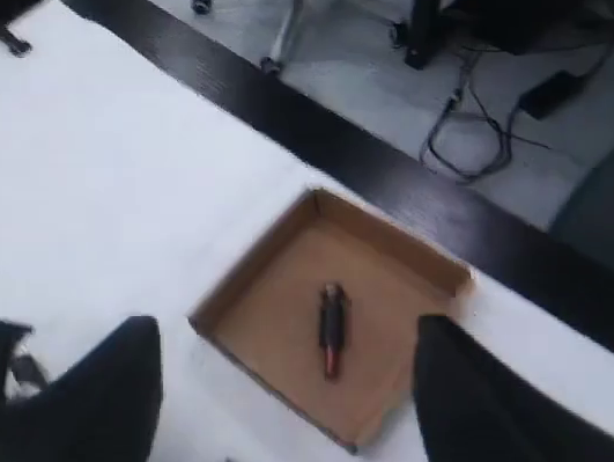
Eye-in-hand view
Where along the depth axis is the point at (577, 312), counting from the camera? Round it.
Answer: Approximately 45 cm
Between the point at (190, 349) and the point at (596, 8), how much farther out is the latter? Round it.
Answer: Approximately 116 cm
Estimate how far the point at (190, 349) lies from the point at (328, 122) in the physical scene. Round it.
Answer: Approximately 25 cm
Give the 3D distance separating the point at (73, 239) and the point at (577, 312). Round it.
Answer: Approximately 42 cm
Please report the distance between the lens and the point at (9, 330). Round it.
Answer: Approximately 33 cm
